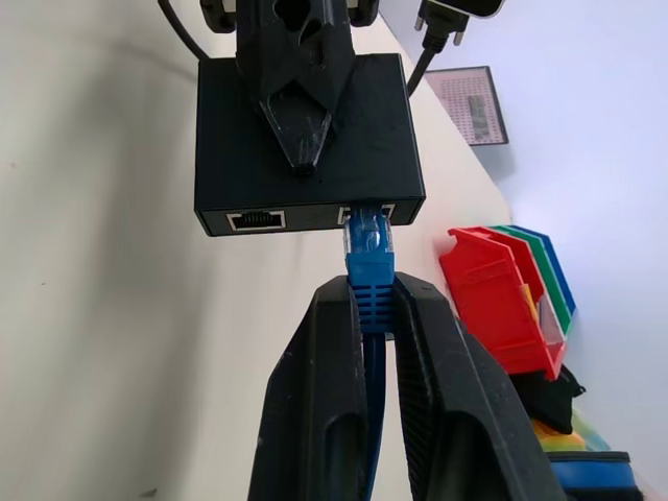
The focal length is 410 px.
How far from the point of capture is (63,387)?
14.7 centimetres

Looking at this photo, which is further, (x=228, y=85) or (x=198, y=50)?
(x=198, y=50)

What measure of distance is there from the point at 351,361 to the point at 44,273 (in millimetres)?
143

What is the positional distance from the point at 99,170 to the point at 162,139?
0.154 feet

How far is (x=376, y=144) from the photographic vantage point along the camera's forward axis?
0.113m

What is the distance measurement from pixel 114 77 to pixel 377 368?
21.0 centimetres

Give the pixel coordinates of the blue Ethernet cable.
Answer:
[367,256]

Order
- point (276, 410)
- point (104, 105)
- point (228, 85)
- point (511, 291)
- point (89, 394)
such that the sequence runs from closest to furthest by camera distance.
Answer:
point (276, 410)
point (228, 85)
point (89, 394)
point (104, 105)
point (511, 291)

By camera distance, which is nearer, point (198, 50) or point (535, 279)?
point (198, 50)

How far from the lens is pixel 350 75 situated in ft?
0.383

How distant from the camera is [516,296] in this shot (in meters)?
0.456

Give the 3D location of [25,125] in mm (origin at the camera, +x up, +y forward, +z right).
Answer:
(51, 169, -125)

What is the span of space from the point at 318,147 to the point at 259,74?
23 mm

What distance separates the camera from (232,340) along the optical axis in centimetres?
21.7

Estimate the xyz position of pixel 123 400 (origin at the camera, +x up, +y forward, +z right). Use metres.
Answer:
(-0.059, 0.162, -0.081)

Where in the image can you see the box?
(245, 175)

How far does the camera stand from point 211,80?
4.54 inches

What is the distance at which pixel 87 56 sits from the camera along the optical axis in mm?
206

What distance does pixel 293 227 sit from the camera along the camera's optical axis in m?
0.119
